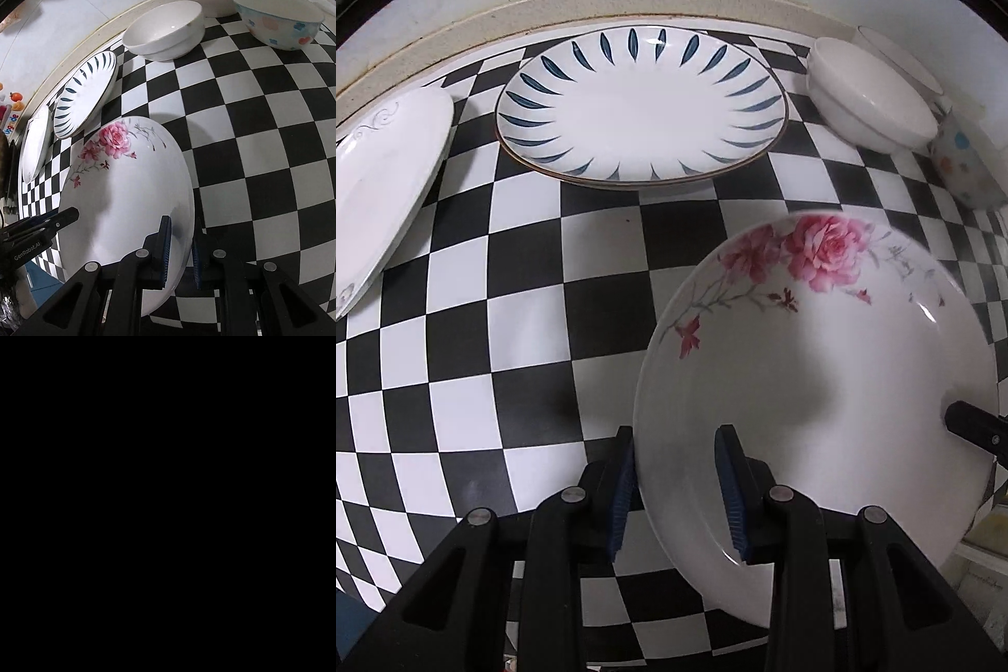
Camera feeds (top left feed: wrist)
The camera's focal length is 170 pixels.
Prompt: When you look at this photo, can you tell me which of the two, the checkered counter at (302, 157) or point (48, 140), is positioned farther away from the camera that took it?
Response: Point (48, 140)

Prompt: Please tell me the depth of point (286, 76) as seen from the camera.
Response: 132 mm

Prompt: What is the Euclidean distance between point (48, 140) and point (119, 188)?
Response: 272 mm

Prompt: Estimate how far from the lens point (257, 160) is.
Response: 140 mm

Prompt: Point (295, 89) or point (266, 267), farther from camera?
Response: Point (295, 89)

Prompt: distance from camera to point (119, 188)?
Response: 182 mm

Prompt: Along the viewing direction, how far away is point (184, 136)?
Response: 176 mm

